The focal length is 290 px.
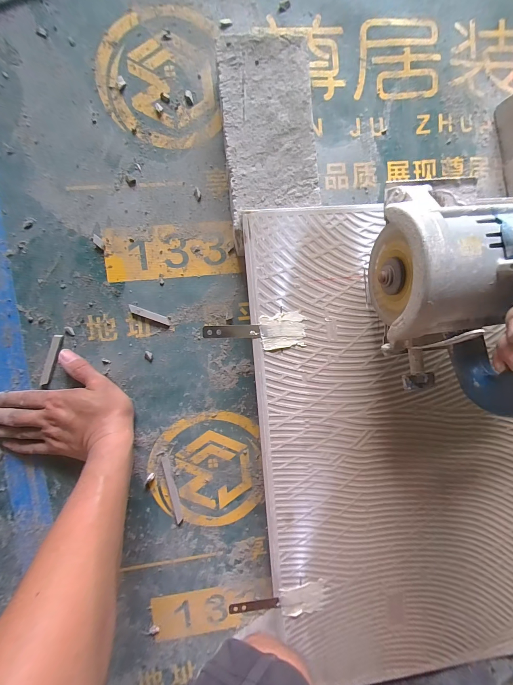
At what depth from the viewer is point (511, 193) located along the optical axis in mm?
392

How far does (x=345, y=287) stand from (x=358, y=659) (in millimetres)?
469

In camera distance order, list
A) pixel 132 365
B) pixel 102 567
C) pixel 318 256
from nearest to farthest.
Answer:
1. pixel 102 567
2. pixel 318 256
3. pixel 132 365

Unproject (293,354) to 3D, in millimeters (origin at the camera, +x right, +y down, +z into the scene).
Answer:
(43, 14, 330)

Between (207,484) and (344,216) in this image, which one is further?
(207,484)

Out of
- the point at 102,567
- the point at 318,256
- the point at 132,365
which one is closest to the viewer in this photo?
the point at 102,567

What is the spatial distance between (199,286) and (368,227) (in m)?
0.214

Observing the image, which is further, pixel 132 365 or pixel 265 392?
pixel 132 365

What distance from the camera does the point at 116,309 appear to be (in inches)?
14.11

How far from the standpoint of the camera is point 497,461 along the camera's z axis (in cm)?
36.7

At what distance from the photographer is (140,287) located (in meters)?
0.361

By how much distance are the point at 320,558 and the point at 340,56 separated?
625mm

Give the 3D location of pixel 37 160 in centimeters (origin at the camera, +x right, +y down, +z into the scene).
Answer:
(-25.8, -21.4, 33.8)

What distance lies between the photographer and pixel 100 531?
0.246 meters

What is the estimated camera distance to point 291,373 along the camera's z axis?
13.03 inches

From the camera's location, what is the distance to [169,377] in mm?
371

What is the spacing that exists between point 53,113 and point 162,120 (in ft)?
0.404

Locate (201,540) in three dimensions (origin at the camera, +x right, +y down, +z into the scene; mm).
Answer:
(-75, 268, 390)

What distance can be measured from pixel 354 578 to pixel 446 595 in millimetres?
127

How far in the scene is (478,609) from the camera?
0.379 m

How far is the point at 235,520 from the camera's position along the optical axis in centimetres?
39.2

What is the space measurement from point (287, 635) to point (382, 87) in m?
0.698
